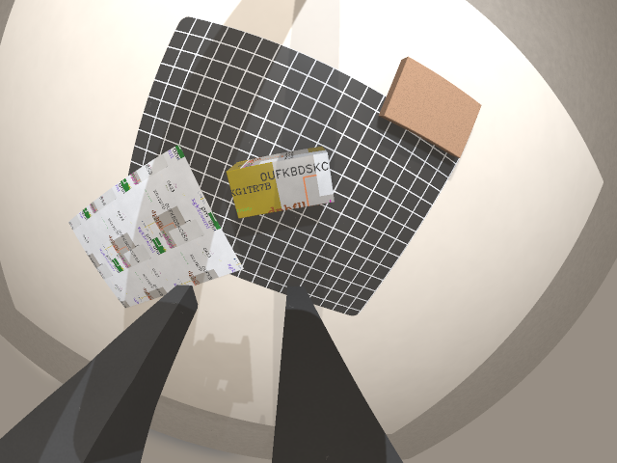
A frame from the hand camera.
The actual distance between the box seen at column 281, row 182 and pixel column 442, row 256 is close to 30.4 cm.
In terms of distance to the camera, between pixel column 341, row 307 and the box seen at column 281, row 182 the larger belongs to pixel column 341, row 307.
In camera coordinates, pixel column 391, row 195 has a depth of 35.5 cm.
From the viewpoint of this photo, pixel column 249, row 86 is 28.5 cm away.
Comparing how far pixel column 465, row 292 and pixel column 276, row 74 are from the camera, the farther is pixel column 465, row 292.
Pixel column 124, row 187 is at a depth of 32.7 cm.
